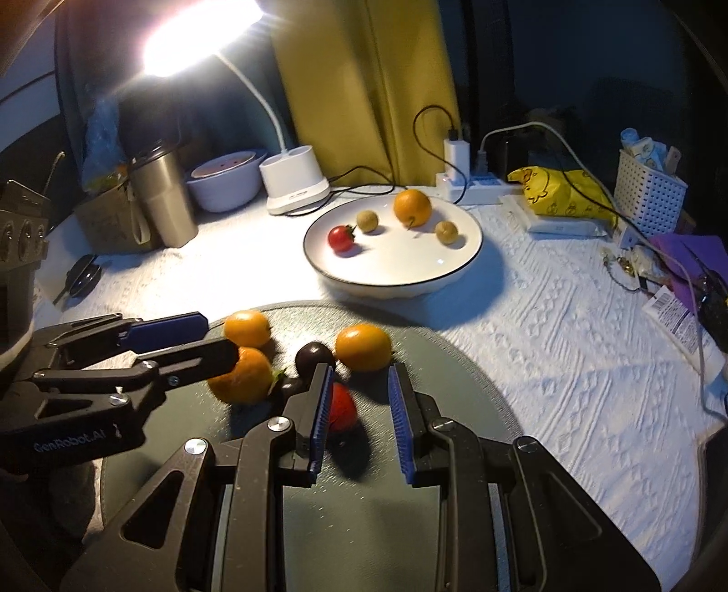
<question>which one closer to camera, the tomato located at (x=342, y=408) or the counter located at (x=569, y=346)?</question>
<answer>the tomato</answer>
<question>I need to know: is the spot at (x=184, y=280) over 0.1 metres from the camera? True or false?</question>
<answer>true</answer>
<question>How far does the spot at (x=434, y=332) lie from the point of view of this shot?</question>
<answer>0.21 metres</answer>
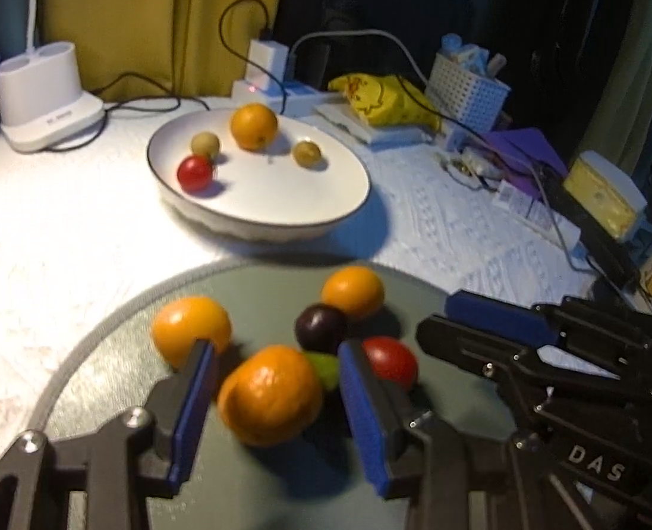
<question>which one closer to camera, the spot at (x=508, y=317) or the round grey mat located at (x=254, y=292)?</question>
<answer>the spot at (x=508, y=317)</answer>
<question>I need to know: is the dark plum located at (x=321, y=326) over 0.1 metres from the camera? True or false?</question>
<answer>true</answer>
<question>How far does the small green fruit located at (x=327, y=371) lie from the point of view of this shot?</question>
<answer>0.15 metres</answer>
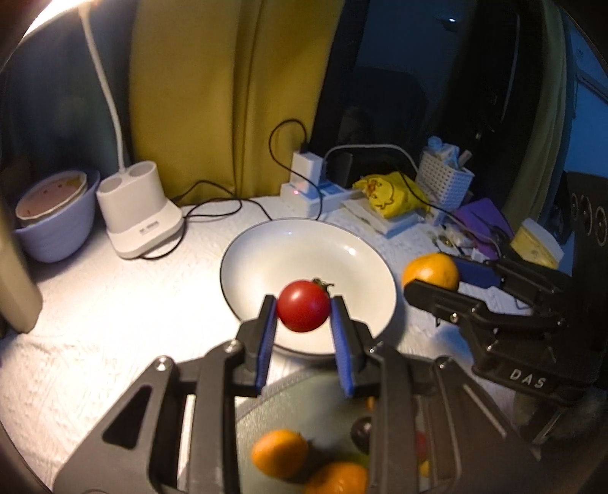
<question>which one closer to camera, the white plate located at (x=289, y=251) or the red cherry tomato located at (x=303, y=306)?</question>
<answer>the red cherry tomato</answer>
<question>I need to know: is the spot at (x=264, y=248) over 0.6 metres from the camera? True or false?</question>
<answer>false</answer>
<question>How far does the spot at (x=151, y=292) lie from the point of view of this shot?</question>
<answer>0.20 metres</answer>
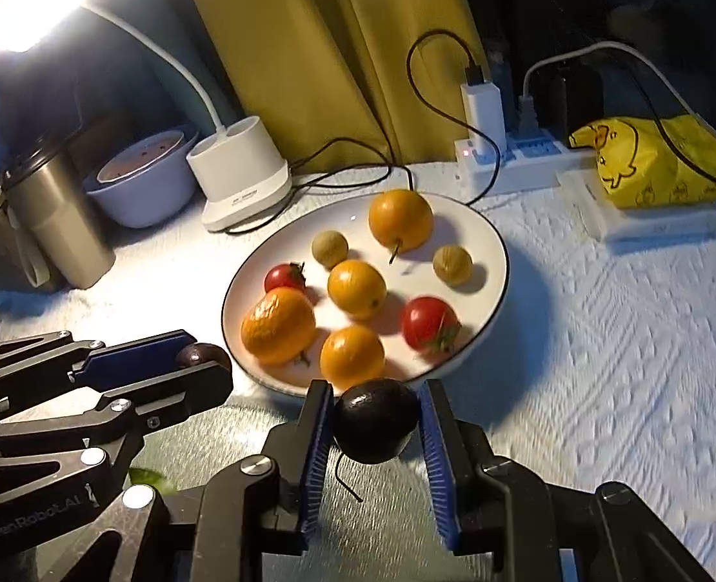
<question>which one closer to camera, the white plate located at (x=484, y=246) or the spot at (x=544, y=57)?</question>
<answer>the white plate located at (x=484, y=246)</answer>
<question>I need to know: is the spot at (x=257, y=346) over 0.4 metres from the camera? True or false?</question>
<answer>false</answer>
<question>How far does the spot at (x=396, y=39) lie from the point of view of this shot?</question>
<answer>0.30 metres</answer>
